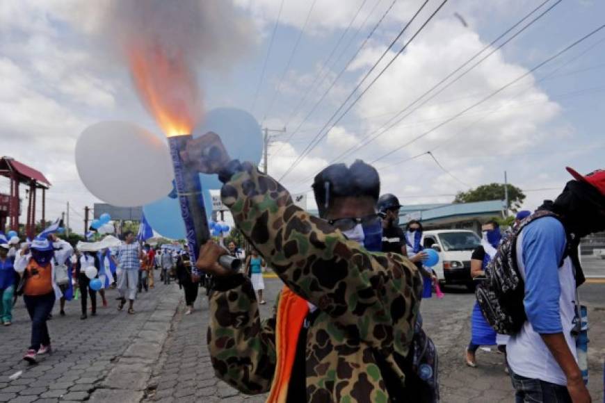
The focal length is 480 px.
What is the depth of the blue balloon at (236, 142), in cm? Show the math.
Edge pixels: (218, 107), (218, 189)
Physical span ≈ 29.4 cm
Apparent span = 189 - 107 = 82 px
Depth = focal length × physical span / apparent span = 480 × 29.4 / 82 = 172.1 cm
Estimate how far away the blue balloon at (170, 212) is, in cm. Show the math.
Edge pixels: (145, 217), (211, 208)
Physical span ≈ 32.0 cm
Apparent span = √((211 - 145)² + (217 - 208)²) = 67 px
Depth = focal length × physical span / apparent span = 480 × 32.0 / 67 = 229.3 cm
